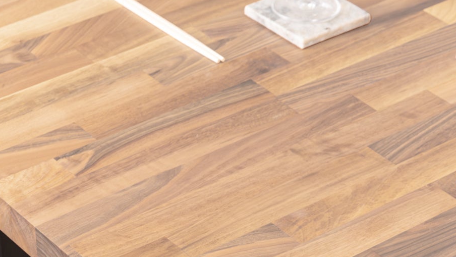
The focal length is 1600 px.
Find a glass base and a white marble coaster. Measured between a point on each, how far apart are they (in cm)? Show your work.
Glass base: at (307, 5), depth: about 179.2 cm
White marble coaster: at (307, 28), depth: about 176.3 cm
Difference in the image plane: about 3.1 cm
Depth difference = 179.2 - 176.3 = 2.9 cm
Distance = sqrt(difference in the image plane^2 + depth difference^2) = sqrt(3.1^2 + 2.9^2) = 4.2 cm
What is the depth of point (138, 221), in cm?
152.3
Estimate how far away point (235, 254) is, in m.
1.486
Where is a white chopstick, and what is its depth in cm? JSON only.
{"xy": [153, 18], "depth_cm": 178.8}
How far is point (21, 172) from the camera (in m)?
1.574
